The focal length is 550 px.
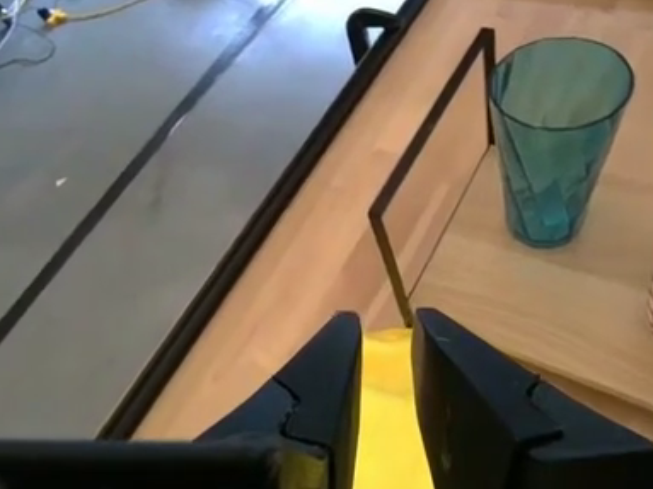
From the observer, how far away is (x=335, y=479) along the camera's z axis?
0.07 m

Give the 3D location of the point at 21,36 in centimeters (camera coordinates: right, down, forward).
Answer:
(-165.9, -113.1, 299.1)

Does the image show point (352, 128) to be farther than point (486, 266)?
Yes

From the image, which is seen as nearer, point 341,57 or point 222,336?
point 222,336

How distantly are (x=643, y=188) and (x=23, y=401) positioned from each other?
1.74 metres

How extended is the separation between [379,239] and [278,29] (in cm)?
234.2

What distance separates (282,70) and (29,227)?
117.2 centimetres

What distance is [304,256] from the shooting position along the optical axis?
23.06 inches

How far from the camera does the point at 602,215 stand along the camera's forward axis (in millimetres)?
480

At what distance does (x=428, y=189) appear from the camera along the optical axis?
1.955 ft

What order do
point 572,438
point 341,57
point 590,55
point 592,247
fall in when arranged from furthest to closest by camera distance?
point 341,57 > point 592,247 > point 590,55 > point 572,438

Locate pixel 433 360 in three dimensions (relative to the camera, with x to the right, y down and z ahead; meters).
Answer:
(0.017, 0.018, 0.085)

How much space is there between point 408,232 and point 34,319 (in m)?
1.65

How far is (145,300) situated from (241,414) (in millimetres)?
1786

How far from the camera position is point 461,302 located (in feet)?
1.53

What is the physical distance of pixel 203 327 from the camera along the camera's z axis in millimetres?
562

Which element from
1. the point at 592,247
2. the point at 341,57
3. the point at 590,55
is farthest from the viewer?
the point at 341,57

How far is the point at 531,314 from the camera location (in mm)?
446

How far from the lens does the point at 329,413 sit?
0.221 ft

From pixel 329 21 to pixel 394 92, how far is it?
1.94 m

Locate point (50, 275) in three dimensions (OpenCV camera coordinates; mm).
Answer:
(-964, 107, 1922)

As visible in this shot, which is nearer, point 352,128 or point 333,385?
point 333,385

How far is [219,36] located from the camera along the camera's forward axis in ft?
8.47
